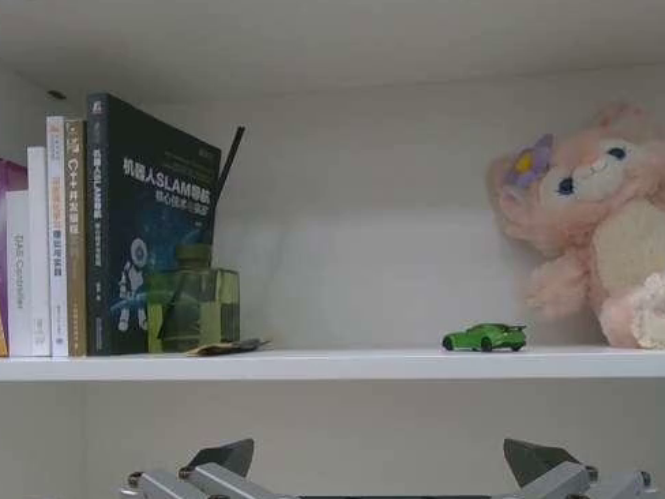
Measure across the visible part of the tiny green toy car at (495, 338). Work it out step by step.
Actual size ~ 7.6 cm
Opposite edges: (443, 338), (525, 338)
Size in pixels = 525 - 443 = 82 px
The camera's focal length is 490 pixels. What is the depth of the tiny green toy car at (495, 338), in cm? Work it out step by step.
Depth = focal length * actual size / size in pixels = 490 * 7.6 / 82 = 45.4 cm
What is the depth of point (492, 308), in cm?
62.8
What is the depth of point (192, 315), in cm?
56.1
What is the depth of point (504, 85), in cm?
61.6
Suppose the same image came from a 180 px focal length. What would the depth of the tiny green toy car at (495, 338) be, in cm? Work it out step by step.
Depth = focal length * actual size / size in pixels = 180 * 7.6 / 82 = 16.7 cm
